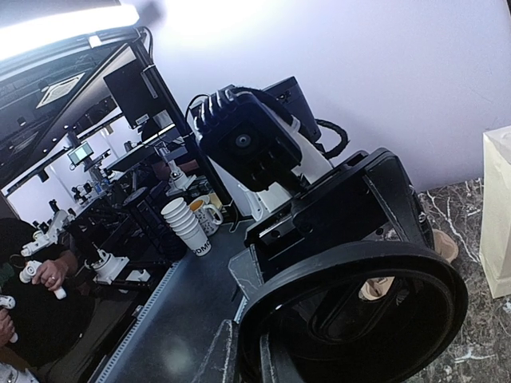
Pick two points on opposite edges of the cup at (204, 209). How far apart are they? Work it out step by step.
True span ≈ 14.5 cm
Edges: (197, 198), (217, 230)
Span in pixels = sqrt((217 - 197)^2 + (230 - 198)^2) = 38 px
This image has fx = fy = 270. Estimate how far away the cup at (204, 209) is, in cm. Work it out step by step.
Depth = focal length * true span / span in pixels = 270 * 14.5 / 38 = 103.0 cm
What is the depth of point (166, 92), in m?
0.808
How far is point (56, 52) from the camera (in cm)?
44.7
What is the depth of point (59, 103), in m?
3.746
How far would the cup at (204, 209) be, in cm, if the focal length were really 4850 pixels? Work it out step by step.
Depth = focal length * true span / span in pixels = 4850 * 14.5 / 38 = 1850.7 cm
